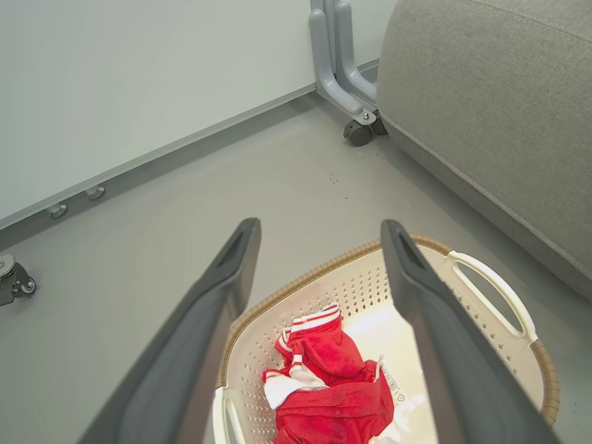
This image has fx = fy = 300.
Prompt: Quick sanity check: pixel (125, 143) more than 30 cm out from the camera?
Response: yes

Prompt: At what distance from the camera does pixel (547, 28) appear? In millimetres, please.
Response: 285 mm

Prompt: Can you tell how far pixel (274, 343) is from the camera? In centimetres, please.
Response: 37.8 cm

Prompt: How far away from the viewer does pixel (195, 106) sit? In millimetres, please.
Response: 635 mm

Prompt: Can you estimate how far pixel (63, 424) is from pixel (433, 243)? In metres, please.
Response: 0.570 m

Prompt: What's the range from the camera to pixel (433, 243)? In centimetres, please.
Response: 34.3 cm

